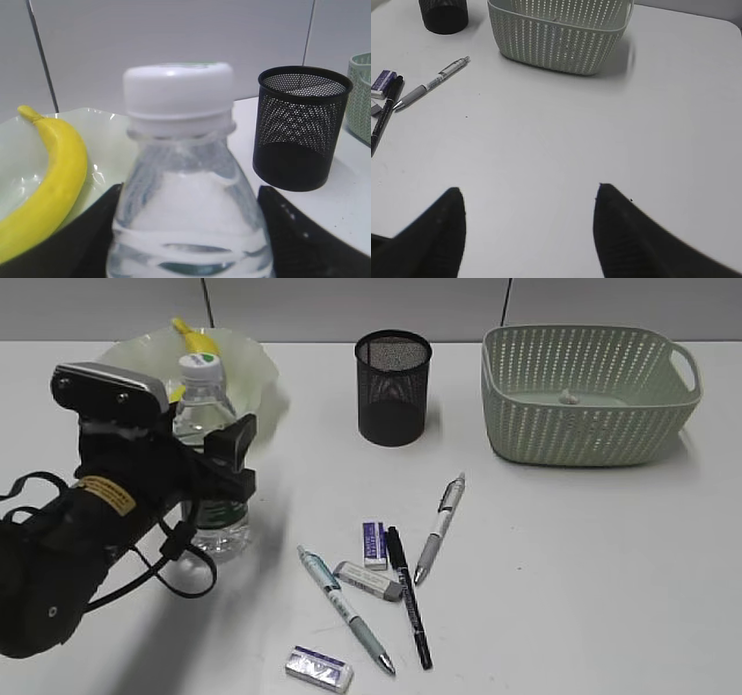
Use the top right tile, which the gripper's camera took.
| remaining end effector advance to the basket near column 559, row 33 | 355 mm |
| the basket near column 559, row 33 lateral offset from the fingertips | Right: 45 mm |
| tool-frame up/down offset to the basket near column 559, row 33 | Up: 31 mm |
